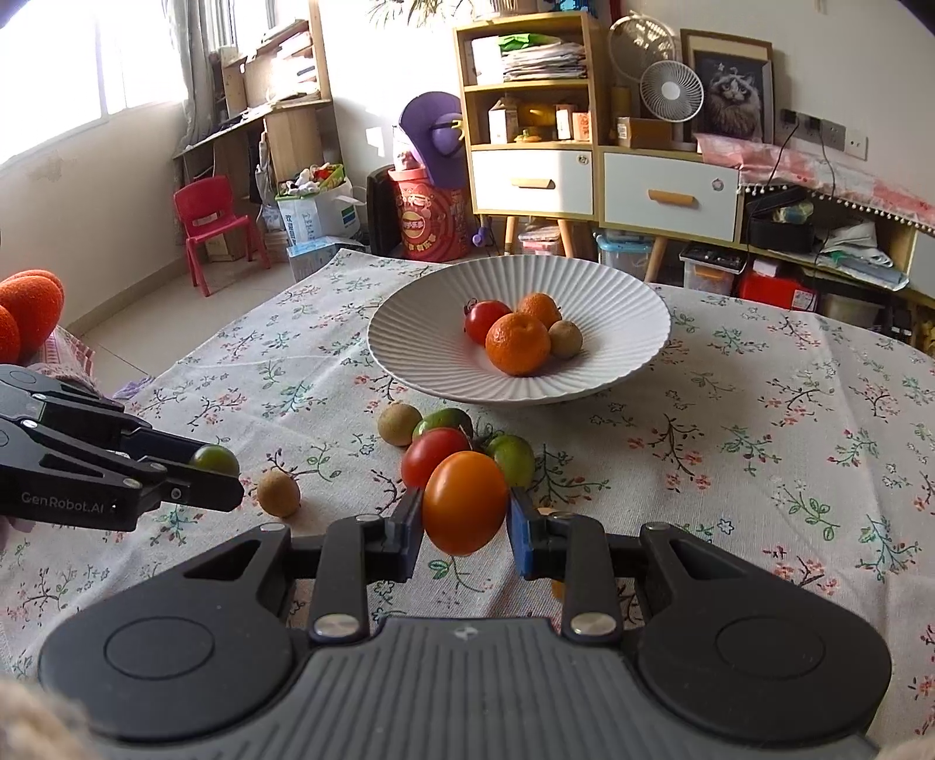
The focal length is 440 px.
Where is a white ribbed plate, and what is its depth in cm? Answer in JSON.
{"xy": [416, 339], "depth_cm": 31.4}
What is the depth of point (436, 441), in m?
0.212
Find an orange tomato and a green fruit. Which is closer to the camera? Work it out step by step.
Orange tomato: pixel (466, 500), depth ≈ 13.1 cm
Green fruit: pixel (511, 452), depth ≈ 21.7 cm
Compare the depths: 13.1 < 21.7
Closer to the camera: orange tomato
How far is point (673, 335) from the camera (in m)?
0.328
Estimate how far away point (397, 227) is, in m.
1.507
